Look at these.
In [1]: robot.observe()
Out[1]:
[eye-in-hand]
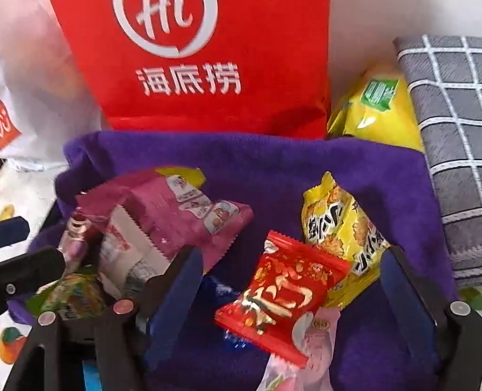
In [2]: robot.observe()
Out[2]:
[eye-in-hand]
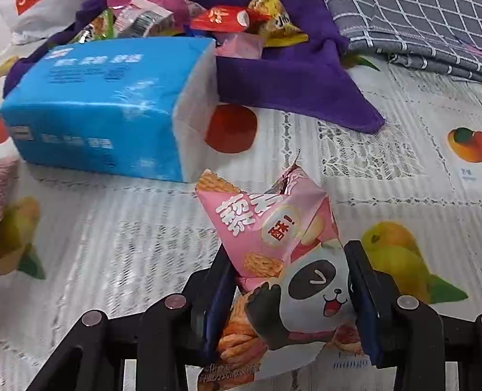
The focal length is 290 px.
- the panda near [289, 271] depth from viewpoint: 7.9 cm
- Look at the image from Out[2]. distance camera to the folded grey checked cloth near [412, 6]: 29.3 cm
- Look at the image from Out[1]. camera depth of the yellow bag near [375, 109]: 21.8 cm
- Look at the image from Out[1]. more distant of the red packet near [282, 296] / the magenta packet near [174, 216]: the magenta packet
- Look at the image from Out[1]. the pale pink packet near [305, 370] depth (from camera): 13.3 cm
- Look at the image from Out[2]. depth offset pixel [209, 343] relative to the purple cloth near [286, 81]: -12.8 cm
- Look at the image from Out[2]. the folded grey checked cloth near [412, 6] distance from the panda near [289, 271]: 42.9 cm
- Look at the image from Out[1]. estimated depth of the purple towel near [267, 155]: 23.9 cm
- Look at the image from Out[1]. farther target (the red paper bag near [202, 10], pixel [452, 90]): pixel [452, 90]
